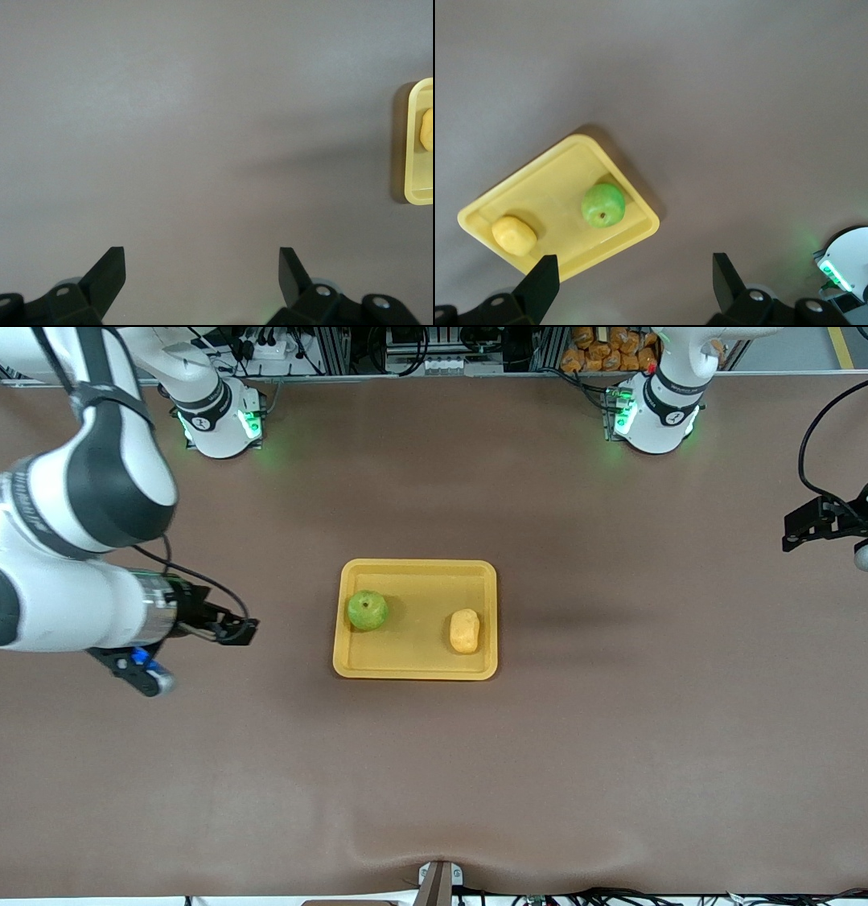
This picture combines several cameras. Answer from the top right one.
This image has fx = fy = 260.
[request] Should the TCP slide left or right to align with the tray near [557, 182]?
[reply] left
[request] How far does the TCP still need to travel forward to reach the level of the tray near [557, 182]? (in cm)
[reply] 34.6 centimeters
